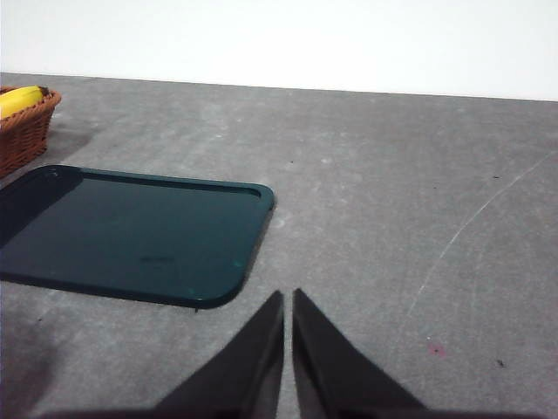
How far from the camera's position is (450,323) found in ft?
0.862

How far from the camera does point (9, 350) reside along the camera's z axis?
244 mm

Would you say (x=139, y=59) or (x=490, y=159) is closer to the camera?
(x=490, y=159)

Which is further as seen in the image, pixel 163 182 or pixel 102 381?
pixel 163 182

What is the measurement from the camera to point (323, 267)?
30.9cm

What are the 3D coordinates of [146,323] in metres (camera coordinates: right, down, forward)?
(-0.093, 0.077, 0.263)

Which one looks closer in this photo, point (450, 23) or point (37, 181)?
point (37, 181)

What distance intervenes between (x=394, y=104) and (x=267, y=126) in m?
0.222

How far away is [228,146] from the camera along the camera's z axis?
1.641 feet

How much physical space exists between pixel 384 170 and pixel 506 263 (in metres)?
0.170

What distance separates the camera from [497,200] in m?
0.391

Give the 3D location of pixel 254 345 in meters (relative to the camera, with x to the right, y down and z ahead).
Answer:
(-0.007, 0.030, 0.087)

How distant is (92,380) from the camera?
0.228 m

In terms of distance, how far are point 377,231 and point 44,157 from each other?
0.397 metres

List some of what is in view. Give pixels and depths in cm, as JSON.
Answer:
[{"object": "banana", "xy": [19, 98], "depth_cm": 43.7}, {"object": "dark tray", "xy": [132, 236], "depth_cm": 33.5}]

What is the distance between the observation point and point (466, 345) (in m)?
0.249

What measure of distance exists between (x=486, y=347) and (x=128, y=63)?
0.739 metres

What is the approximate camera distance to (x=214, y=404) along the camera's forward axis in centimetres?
6.7
